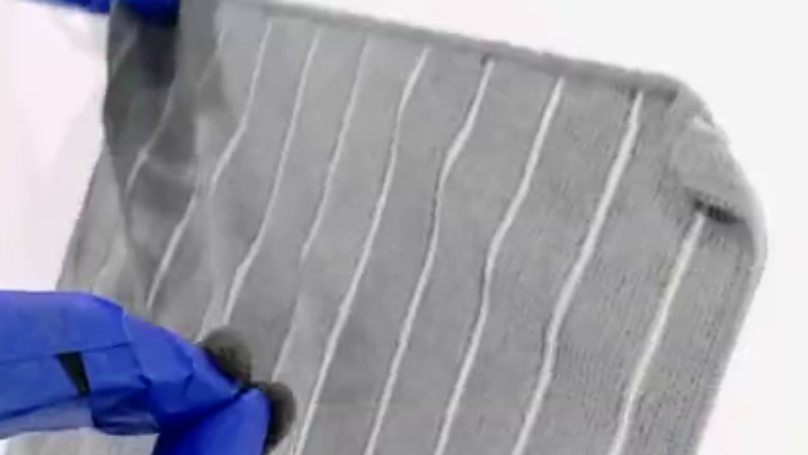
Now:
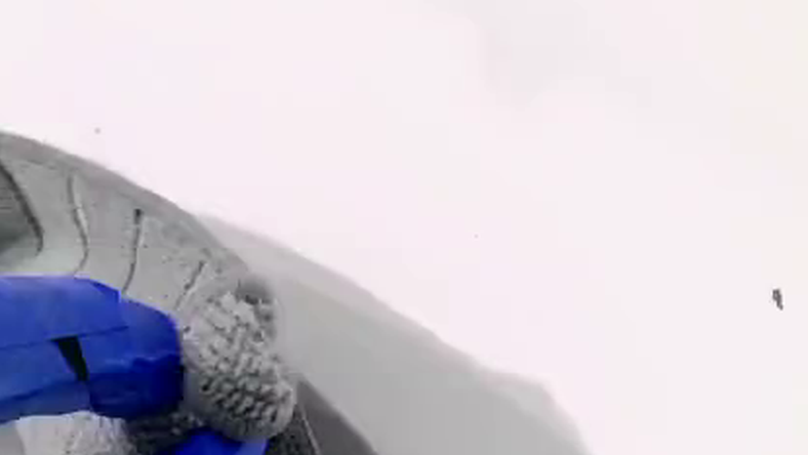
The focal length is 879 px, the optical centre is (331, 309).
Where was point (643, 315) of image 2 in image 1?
out of view
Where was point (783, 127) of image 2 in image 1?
out of view
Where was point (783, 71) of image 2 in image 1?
out of view
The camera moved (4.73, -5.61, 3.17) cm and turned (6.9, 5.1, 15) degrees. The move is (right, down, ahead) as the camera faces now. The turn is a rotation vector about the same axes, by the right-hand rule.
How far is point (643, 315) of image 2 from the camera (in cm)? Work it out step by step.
Same point in image 1: out of view, so can't triangulate
Depth by eye ~ 15.6 cm
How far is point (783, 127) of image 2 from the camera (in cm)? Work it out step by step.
Same point in image 1: out of view, so can't triangulate
Depth by eye ~ 14.2 cm
